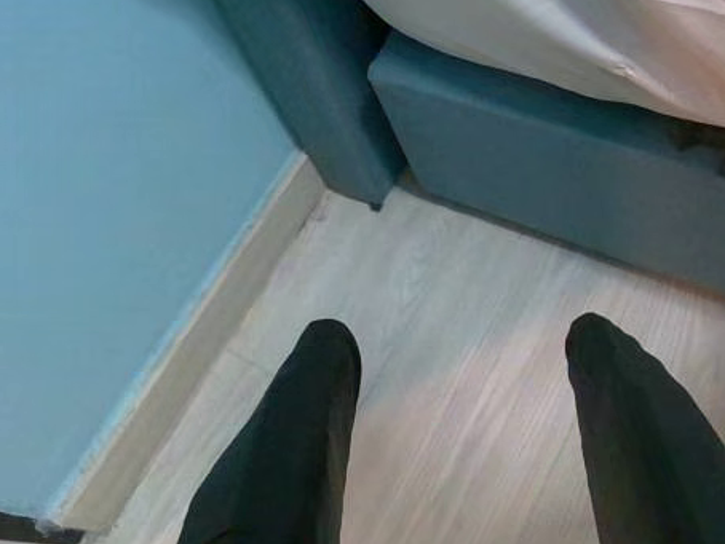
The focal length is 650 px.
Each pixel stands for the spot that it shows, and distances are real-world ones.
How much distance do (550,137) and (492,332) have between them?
240 mm

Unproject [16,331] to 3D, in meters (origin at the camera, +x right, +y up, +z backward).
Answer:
(-0.254, -0.043, -0.501)

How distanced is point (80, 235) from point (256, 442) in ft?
1.60

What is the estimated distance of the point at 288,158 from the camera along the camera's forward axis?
68.8 cm

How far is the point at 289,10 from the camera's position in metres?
0.47

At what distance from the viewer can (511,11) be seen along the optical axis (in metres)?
0.36

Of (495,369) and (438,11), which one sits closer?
(438,11)

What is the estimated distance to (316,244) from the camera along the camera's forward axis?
0.74m

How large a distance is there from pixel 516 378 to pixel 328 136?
0.29 m

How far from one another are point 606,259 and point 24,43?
504mm

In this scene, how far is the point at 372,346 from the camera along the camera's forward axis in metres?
0.66

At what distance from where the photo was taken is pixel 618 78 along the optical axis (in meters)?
0.36

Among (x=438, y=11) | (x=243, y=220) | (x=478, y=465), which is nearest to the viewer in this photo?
(x=438, y=11)

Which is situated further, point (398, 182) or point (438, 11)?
point (398, 182)

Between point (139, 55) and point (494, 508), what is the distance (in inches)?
18.32

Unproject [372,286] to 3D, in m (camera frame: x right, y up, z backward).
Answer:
(0.012, -0.015, -0.694)

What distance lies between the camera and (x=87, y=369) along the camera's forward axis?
22.60 inches

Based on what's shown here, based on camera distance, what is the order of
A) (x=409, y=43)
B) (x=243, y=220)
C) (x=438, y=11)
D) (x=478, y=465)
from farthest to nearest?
(x=243, y=220) > (x=478, y=465) > (x=409, y=43) > (x=438, y=11)

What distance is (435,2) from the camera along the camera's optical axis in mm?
398

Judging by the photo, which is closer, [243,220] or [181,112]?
[181,112]

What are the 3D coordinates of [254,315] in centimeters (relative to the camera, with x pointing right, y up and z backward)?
(-11.6, -4.7, -72.0)

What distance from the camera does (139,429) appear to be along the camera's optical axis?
65.0 centimetres

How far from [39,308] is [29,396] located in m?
0.08
